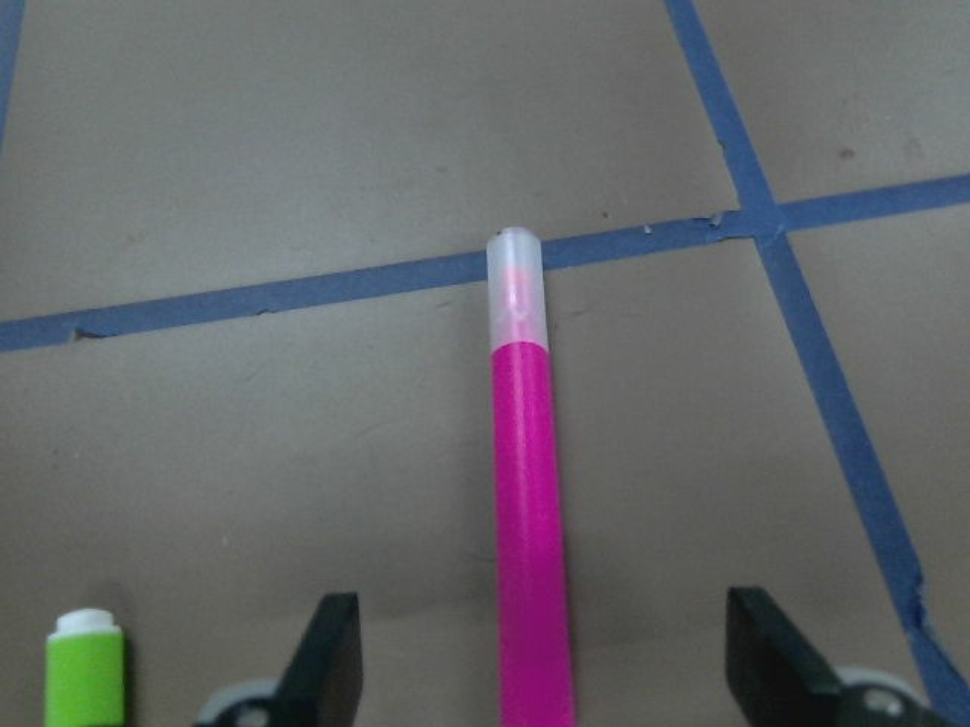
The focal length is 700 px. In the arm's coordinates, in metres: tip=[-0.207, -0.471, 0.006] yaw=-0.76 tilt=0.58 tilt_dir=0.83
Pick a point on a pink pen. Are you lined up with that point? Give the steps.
Pink pen: pixel (534, 620)
Going straight down, the gripper lands at: (539, 617)
Gap right in the image: about -0.002 m
Gap up in the image: about -0.001 m
Image right, in the arm's axes = (cos(yaw), sin(yaw)) = (cos(-0.76), sin(-0.76)) = (0.725, -0.689)
Image up, in the arm's axes = (-sin(yaw), cos(yaw)) = (0.689, 0.725)
Move = gap right * image right + gap up * image up = -0.002 * (0.725, -0.689) + (-0.001) * (0.689, 0.725) = (-0.002, 0.001) m
New position = tip + move = (-0.207, -0.471) + (-0.002, 0.001) = (-0.209, -0.470) m
Length of the move = sqrt((-0.002)^2 + 0.001^2) = 0.002 m
Lined up (within 0.02 m)? 0.002 < 0.02, so yes
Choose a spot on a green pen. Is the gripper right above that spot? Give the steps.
Green pen: pixel (85, 647)
Going straight down, the gripper lands at: (539, 617)
Gap right in the image: about -0.103 m
Gap up in the image: about -0.005 m
Image right, in the arm's axes = (cos(yaw), sin(yaw)) = (cos(-0.76), sin(-0.76)) = (0.725, -0.689)
Image up, in the arm's axes = (-sin(yaw), cos(yaw)) = (0.689, 0.725)
Move = gap right * image right + gap up * image up = -0.103 * (0.725, -0.689) + (-0.005) * (0.689, 0.725) = (-0.078, 0.067) m
New position = tip + move = (-0.207, -0.471) + (-0.078, 0.067) = (-0.285, -0.404) m
Length of the move = sqrt((-0.078)^2 + 0.067^2) = 0.103 m
Lined up (within 0.02 m)? 0.103 >= 0.02, so no
